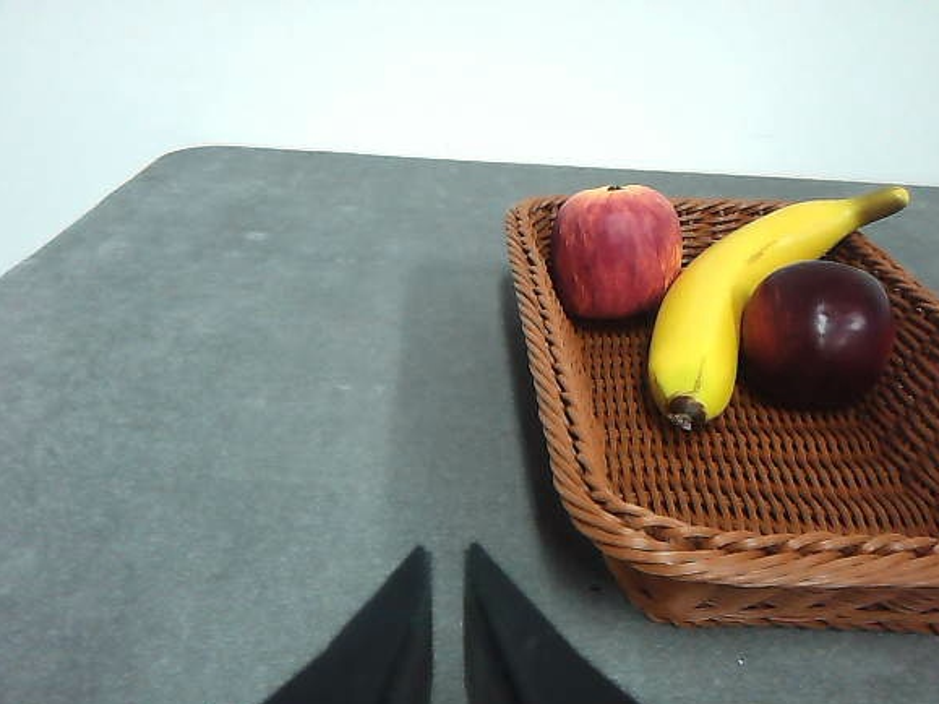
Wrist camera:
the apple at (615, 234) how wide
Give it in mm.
66
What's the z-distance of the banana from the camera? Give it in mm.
326
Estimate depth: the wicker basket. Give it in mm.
292
